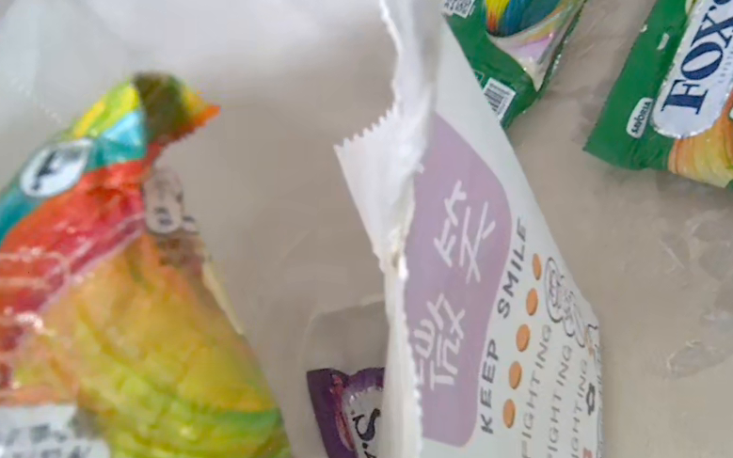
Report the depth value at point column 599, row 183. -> 35.9 centimeters
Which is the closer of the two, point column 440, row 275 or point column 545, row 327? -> Point column 440, row 275
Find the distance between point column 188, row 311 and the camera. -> 8.9 centimeters
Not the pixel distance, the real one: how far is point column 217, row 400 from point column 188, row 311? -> 1.3 centimeters
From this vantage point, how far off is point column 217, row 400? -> 9.1 centimeters
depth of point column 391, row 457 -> 10.5 centimeters
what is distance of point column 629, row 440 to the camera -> 30.1 centimeters
